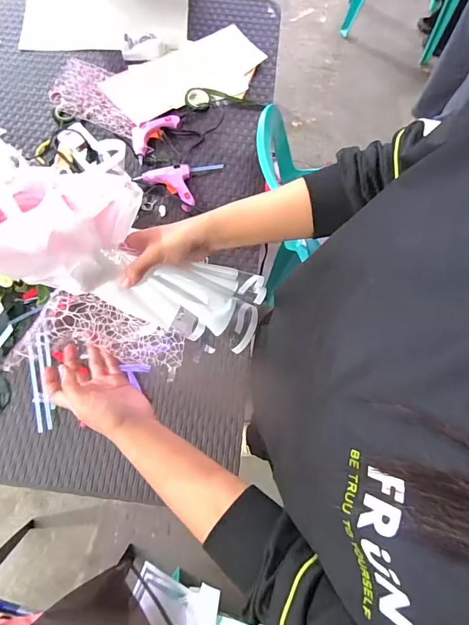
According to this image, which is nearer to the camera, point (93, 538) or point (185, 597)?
point (185, 597)

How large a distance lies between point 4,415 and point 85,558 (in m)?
0.85

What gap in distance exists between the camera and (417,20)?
5.987 feet

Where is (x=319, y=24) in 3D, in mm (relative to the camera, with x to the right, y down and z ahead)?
(430, -1471, 1875)

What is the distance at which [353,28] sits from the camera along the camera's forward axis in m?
1.81

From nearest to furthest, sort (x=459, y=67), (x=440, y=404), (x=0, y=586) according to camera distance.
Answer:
(x=440, y=404), (x=0, y=586), (x=459, y=67)

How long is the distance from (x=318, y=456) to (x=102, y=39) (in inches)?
42.36

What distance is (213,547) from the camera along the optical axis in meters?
0.37

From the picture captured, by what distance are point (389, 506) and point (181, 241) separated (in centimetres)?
30.9

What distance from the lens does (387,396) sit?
218 mm

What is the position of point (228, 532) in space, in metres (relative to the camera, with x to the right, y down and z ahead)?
(-0.007, 0.210, 0.376)

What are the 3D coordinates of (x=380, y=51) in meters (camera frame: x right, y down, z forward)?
(0.713, -1.291, 1.839)

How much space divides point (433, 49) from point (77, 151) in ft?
5.94

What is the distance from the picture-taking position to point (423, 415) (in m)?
0.20

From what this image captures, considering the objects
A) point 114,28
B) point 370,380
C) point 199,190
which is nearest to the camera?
point 370,380

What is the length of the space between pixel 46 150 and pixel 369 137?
4.821 ft

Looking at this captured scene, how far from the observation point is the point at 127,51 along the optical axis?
86.1cm

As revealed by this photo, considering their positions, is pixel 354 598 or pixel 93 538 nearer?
pixel 354 598

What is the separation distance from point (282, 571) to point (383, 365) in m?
0.21

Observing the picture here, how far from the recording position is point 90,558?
4.162 ft

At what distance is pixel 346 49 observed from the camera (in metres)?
1.82

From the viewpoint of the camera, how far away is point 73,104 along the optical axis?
82.3 cm

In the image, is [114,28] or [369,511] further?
[114,28]
